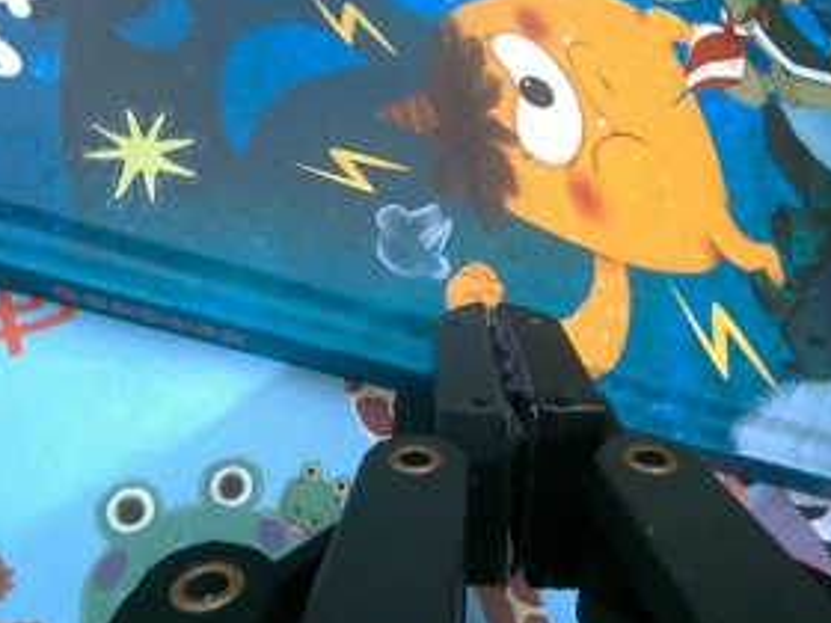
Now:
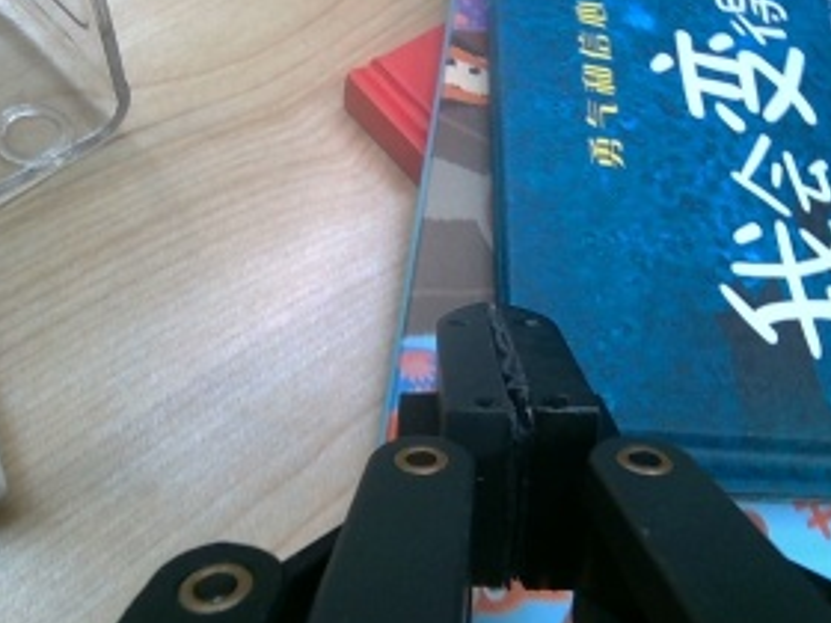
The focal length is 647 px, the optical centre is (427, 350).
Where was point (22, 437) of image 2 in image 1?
out of view
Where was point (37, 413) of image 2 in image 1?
out of view
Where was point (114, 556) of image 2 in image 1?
out of view
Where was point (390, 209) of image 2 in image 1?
out of view
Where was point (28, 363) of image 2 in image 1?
out of view
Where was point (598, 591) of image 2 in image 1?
on the gripper
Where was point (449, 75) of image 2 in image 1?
out of view
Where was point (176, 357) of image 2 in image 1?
out of view
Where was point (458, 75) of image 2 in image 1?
out of view
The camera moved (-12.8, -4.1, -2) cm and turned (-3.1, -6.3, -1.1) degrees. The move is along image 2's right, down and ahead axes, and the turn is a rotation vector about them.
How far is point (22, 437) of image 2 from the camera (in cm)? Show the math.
Match in image 1: out of view, so can't triangulate
Estimated depth ≈ 11.6 cm
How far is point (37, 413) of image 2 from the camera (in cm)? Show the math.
Match in image 1: out of view, so can't triangulate
Estimated depth ≈ 11.8 cm
